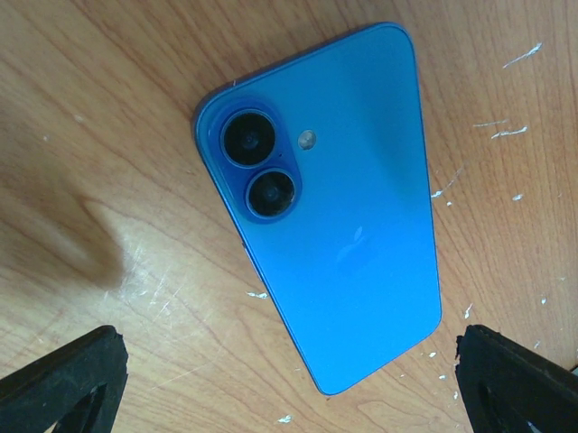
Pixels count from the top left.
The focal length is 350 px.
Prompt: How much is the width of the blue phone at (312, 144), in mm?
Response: Approximately 71 mm.

